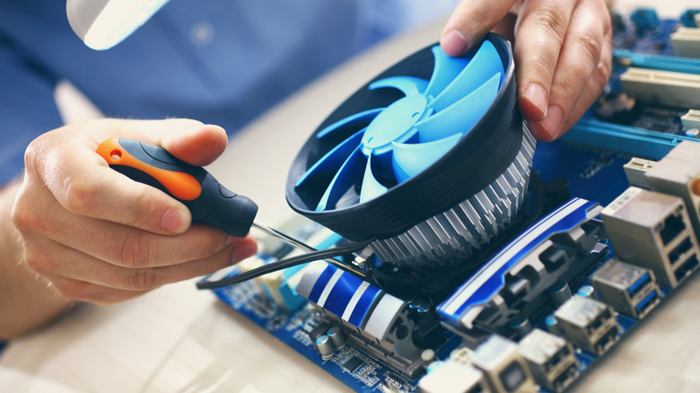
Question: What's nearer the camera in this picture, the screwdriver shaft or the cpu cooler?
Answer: The cpu cooler

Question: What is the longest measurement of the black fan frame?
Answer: 10.6cm

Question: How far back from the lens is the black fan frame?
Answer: 32.7cm

